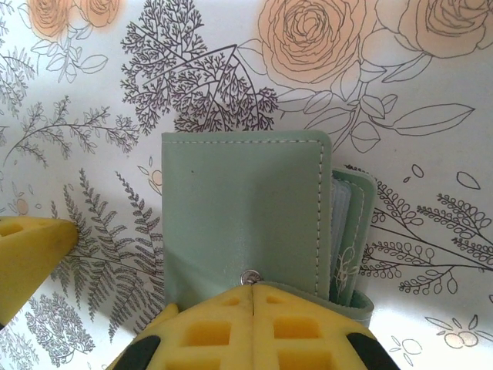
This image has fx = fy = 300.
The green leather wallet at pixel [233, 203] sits 97 millimeters from the camera.
